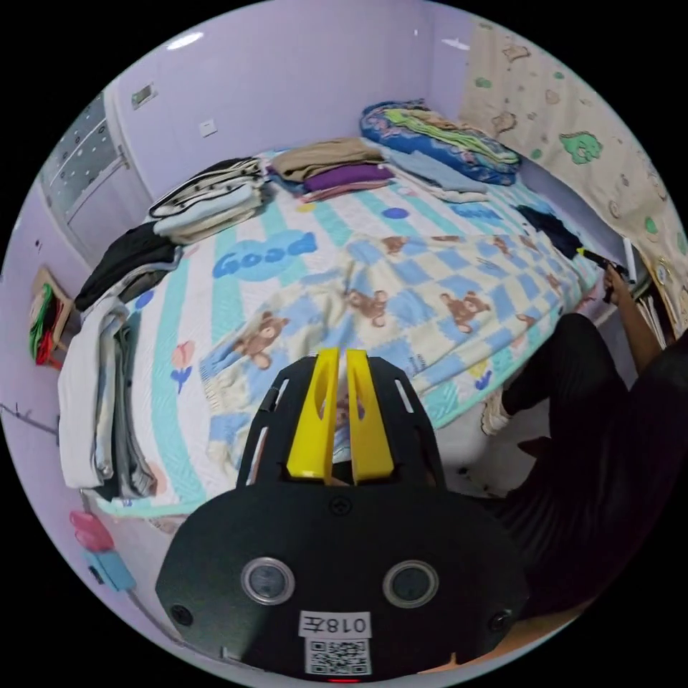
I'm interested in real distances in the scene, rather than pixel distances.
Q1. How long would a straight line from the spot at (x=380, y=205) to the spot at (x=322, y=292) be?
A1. 21.9 inches

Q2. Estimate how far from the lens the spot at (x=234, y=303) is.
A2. 18.6 inches

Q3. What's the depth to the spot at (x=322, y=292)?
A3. 16.9 inches

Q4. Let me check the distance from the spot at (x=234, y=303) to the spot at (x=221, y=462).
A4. 15.0 inches

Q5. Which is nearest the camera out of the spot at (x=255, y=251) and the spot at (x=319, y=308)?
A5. the spot at (x=319, y=308)

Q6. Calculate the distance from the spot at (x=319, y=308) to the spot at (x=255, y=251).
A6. 14.8 inches

